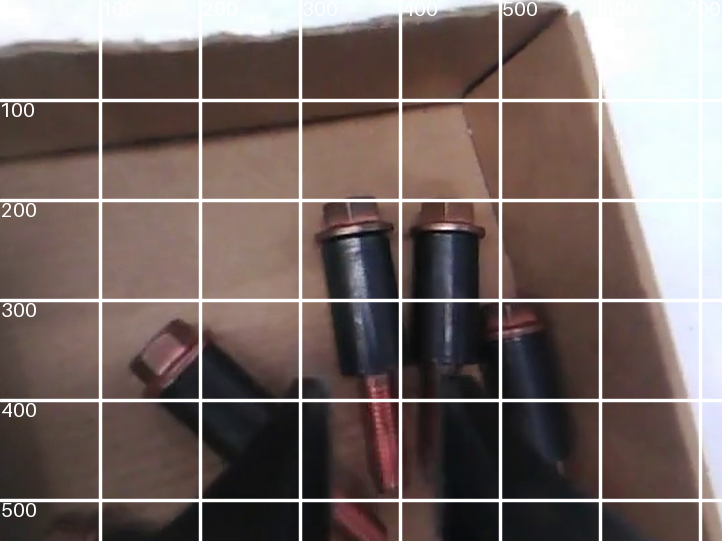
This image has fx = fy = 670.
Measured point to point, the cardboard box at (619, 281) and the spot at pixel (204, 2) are 5 in apart.
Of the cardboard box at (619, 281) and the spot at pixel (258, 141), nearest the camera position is the cardboard box at (619, 281).
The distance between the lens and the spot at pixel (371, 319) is 7 in.
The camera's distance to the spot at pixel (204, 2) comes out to 7 in.
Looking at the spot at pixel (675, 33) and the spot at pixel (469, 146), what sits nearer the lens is the spot at pixel (469, 146).
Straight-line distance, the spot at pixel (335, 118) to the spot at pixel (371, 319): 2 in.
